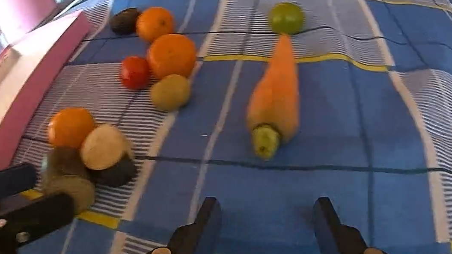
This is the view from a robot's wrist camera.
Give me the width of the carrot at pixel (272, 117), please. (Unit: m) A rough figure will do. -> About 0.03 metres.
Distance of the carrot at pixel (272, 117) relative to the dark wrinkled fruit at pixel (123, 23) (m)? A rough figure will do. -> Roughly 0.24 metres.
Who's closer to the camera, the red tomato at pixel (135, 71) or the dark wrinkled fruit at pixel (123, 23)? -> The red tomato sits closer.
